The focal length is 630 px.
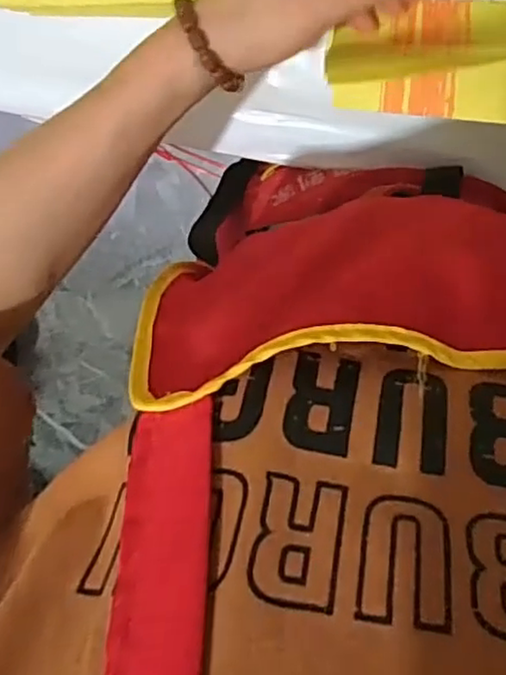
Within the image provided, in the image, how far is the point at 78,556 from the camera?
212mm

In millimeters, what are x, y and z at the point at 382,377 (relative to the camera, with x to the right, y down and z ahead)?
(42, 11, 206)

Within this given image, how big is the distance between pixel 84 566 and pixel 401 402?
100 millimetres

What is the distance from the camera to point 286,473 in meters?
0.191

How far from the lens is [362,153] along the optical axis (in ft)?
1.411

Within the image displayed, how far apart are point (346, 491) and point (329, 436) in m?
0.016

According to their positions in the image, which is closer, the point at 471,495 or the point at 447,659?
the point at 447,659

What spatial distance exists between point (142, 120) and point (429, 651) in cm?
23.0

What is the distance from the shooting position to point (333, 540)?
181mm

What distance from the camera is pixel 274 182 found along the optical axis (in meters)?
0.467

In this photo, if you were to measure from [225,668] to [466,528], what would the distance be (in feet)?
0.217

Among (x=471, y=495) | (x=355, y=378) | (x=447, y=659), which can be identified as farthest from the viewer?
(x=355, y=378)

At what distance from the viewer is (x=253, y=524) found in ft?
0.606

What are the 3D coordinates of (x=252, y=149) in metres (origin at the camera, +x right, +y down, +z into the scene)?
(0.000, -0.136, 0.442)

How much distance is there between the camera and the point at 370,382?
0.672 feet

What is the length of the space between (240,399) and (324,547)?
49 mm

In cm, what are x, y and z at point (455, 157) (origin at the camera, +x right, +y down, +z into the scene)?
(13.8, -12.2, 40.4)

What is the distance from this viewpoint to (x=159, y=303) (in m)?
0.268

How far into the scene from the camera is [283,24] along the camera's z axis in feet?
0.838

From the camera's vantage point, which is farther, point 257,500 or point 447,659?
point 257,500

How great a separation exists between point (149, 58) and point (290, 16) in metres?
0.070

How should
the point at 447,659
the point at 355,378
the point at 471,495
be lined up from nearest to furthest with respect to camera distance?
the point at 447,659 → the point at 471,495 → the point at 355,378
